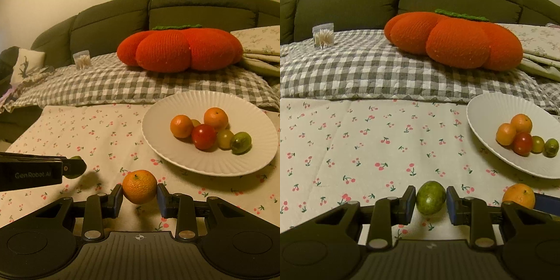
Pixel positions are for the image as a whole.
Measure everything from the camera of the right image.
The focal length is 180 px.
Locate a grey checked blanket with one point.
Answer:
[360, 69]

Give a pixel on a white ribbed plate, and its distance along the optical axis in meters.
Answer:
(489, 105), 0.314 meters

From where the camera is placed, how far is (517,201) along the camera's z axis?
15.0 centimetres

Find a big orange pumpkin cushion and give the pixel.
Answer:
(453, 40)

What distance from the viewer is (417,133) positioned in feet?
0.911

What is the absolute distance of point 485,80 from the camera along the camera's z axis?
36.4 centimetres

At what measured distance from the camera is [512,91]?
361 millimetres

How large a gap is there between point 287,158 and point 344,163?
0.340 feet

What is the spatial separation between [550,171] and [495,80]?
24.5 cm

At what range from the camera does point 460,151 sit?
0.259 metres

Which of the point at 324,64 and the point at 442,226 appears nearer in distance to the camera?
the point at 442,226

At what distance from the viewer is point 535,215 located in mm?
72

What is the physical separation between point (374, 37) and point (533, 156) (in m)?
0.603

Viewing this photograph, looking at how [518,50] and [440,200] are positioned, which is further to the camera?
[518,50]

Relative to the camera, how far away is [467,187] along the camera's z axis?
0.705 feet

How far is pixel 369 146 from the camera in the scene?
0.255 m

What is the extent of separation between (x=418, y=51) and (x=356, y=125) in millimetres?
199

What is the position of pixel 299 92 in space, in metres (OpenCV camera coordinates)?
(-0.264, -0.106, 0.324)

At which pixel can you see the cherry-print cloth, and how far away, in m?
(360, 142), 0.261 m

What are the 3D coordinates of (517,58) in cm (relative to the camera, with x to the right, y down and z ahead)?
(21.8, -18.8, 33.8)

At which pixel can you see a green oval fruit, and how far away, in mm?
[430, 198], 146 mm

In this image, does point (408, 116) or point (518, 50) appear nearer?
point (408, 116)
